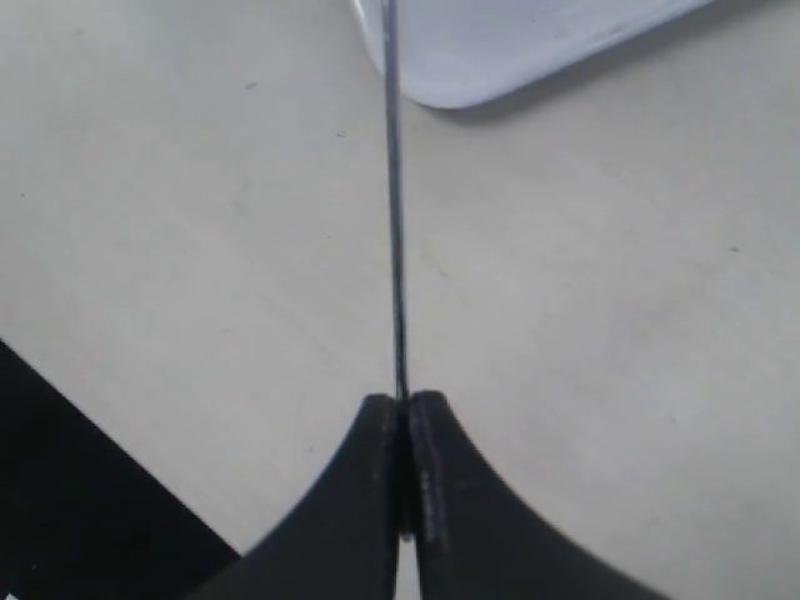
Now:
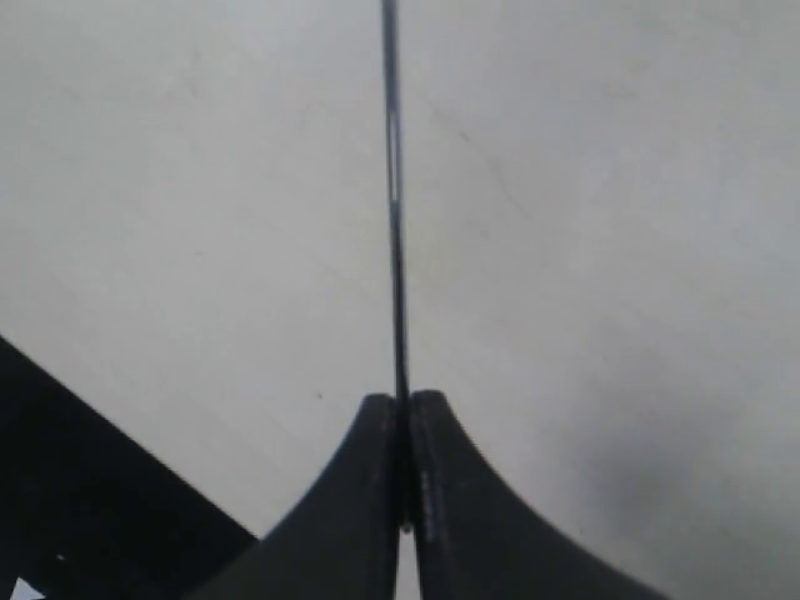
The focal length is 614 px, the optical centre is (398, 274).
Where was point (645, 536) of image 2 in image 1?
hidden
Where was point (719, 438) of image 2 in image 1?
[597, 509]
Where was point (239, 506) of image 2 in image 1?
[228, 528]
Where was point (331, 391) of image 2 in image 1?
[318, 444]
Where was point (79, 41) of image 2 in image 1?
[151, 149]
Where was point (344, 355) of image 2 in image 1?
[332, 418]
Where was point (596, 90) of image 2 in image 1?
[537, 258]
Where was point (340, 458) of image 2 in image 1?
on the gripper
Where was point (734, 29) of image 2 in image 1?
[630, 236]
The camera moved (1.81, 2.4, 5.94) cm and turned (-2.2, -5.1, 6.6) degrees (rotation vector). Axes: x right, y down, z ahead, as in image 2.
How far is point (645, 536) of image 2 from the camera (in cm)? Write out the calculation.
Match in image 1: hidden, so can't triangulate
Depth by eye: about 16.5 cm
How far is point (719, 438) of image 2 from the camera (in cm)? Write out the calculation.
Match in image 1: (597, 509)
Lens distortion: small
Corrected for the turn = (597, 509) rotated by (2.2, 5.1, -6.6) degrees = (681, 462)
Parallax in x = 681 - 719 = -38 px
Pixels from centre = 681 - 398 = 283 px
Depth = (focal length * move right - pixels from centre * move ahead) / parallax = (614 * 1.81 - 283 * 5.94) / (-38) = (1111.34 - 1681.02) / (-38) = -569.68 / (-38) = 15.0 cm
